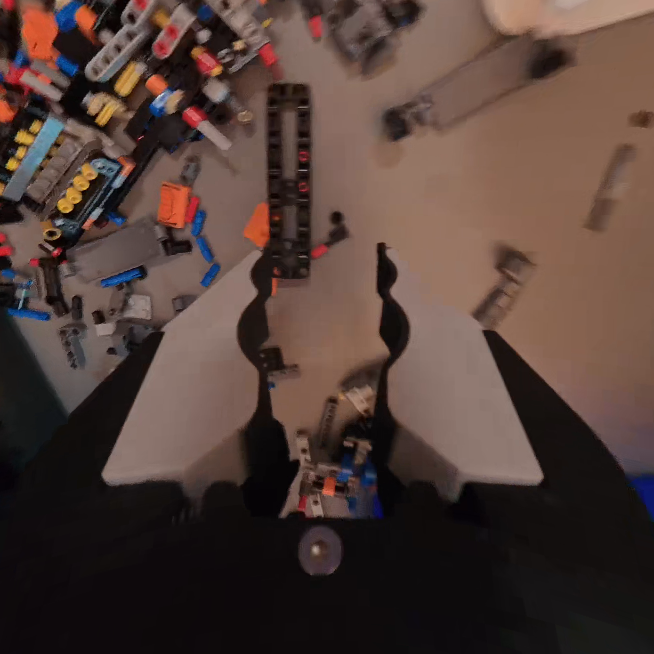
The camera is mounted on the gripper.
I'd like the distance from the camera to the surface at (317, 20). The surface at (317, 20) sits 17.3 cm from the camera.
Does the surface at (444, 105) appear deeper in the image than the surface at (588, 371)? No.
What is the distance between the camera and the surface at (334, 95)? From the viewpoint of this photo, the surface at (334, 95) is 19.2 cm away.
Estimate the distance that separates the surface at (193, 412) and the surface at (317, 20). From the surface at (193, 412) to the surface at (317, 20) it is 19.7 cm.
